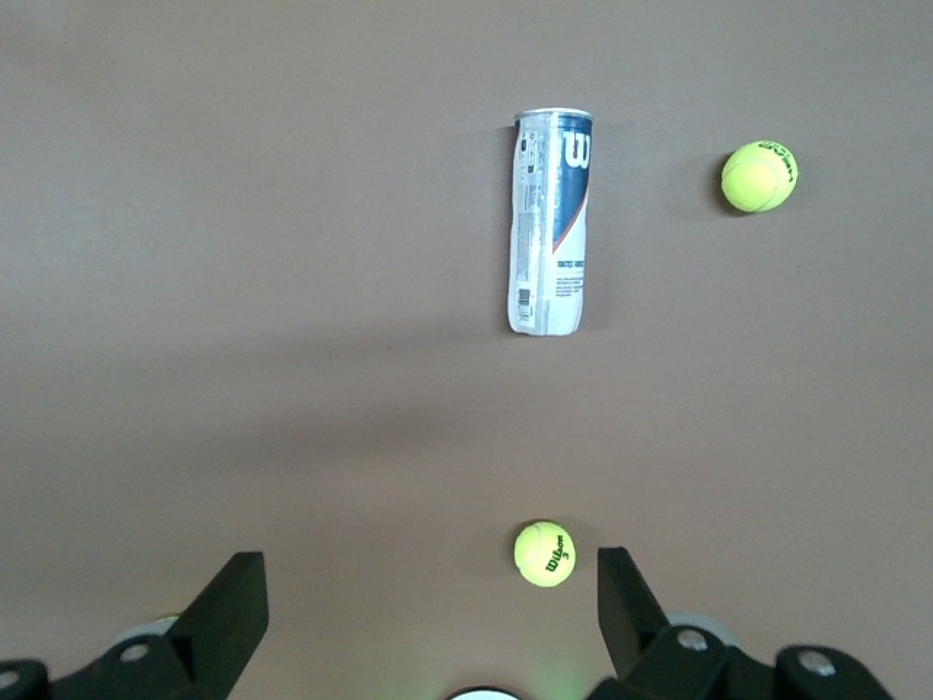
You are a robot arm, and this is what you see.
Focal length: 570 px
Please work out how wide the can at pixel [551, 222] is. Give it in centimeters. About 7 cm.
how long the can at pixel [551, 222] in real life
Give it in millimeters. About 208 mm.
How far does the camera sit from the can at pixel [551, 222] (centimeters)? About 52 cm.
